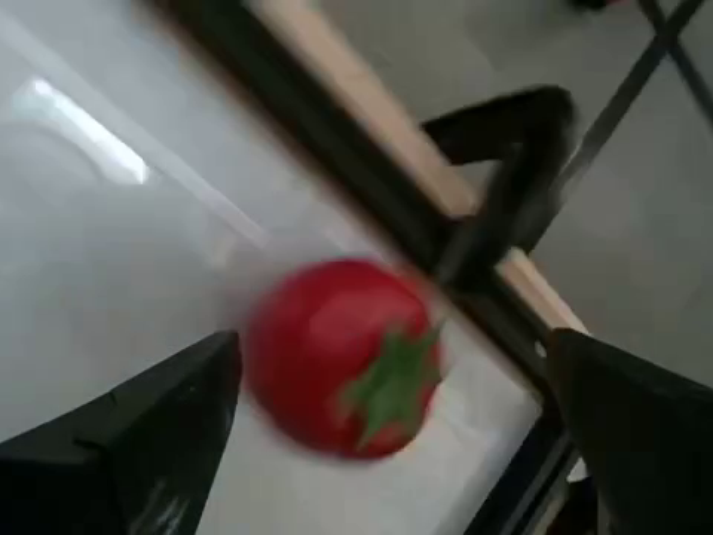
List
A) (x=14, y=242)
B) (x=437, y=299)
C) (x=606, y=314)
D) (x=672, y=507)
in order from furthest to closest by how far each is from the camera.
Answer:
1. (x=606, y=314)
2. (x=437, y=299)
3. (x=14, y=242)
4. (x=672, y=507)

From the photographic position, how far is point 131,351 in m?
0.194

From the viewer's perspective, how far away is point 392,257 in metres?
0.240

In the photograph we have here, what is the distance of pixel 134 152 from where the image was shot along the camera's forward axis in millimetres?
191

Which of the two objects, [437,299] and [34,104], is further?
[437,299]

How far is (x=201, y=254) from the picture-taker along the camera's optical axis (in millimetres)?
203

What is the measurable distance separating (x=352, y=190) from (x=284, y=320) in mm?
73

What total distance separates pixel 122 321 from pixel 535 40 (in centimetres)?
142.3

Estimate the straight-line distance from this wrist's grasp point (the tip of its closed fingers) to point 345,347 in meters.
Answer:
0.070

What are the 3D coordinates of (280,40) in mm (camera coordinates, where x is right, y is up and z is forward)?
(-31, 92, 197)

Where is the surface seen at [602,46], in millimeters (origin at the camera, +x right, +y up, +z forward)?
(724, 649, 1430)

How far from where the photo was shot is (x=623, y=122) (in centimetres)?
147.9

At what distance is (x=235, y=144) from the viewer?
0.207 metres

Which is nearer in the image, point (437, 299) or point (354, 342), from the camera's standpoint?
point (354, 342)

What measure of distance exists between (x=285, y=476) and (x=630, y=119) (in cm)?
163.8

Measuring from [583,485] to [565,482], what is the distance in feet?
0.051

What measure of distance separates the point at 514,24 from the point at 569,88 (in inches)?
9.77

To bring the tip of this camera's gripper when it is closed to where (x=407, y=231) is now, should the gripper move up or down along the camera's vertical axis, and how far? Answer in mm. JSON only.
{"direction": "up", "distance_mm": 36}

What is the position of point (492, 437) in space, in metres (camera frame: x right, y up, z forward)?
(0.077, -0.096, 0.274)

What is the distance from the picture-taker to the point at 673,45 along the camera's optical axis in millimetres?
1565

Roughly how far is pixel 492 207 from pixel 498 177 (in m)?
0.016

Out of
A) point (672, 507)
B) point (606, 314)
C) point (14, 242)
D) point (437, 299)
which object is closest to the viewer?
point (672, 507)

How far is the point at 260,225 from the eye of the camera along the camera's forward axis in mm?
213

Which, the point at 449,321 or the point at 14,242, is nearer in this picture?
the point at 14,242

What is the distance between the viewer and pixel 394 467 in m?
0.248

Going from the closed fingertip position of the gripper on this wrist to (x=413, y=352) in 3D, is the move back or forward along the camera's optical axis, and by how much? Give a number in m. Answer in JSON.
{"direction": "forward", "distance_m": 0.076}

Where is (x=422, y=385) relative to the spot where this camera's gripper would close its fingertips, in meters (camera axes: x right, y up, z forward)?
(0.017, -0.027, 0.082)
